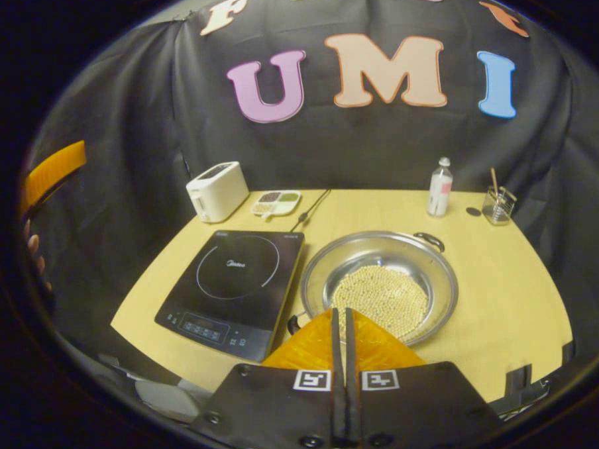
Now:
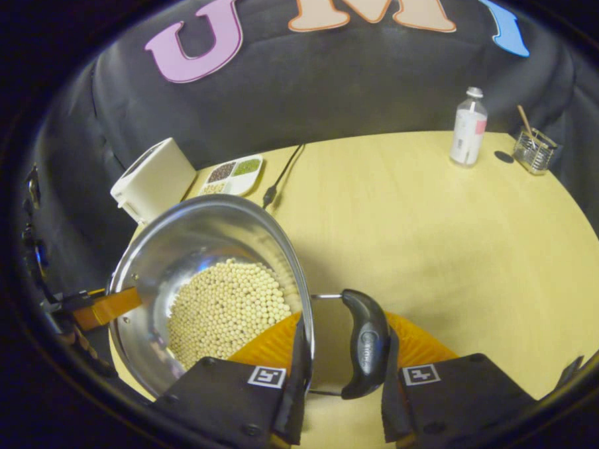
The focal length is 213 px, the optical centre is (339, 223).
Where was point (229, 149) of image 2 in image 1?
[278, 181]
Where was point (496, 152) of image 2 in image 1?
[468, 208]
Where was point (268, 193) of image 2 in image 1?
[302, 216]
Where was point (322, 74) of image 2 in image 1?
[349, 142]
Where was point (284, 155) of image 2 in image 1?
[315, 194]
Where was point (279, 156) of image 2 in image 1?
[312, 195]
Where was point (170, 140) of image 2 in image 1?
[237, 164]
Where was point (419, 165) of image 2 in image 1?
[401, 212]
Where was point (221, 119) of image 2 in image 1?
[277, 159]
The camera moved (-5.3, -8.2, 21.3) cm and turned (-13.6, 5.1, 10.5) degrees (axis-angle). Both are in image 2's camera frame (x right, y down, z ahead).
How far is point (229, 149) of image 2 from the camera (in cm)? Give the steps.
Same point in image 1: (278, 181)
Lens distortion: too large to triangulate
Depth by eye ≈ 49.4 cm
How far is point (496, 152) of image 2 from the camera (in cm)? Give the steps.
Same point in image 1: (468, 208)
Lens distortion: too large to triangulate
Depth by eye ≈ 41.0 cm
